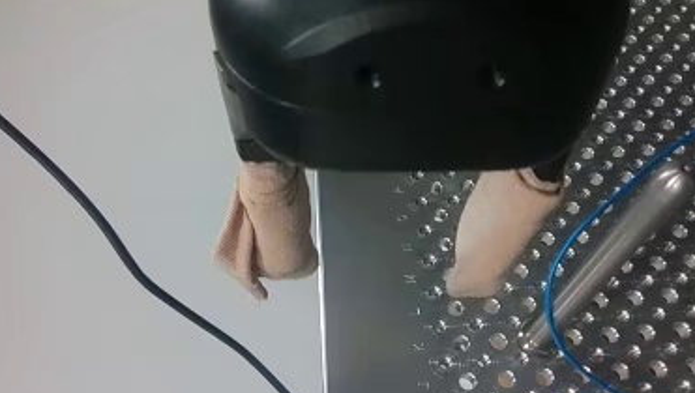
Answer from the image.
In the real scene, point (143,201) and the metal post at (606,247) are separated by 0.272 meters, point to point.
The z-distance from the camera to point (390,382) is 0.289 meters.
Point (626,87) lies at roughly 0.398 meters from the camera.
The range from the camera to point (30,66) is 0.427 meters.
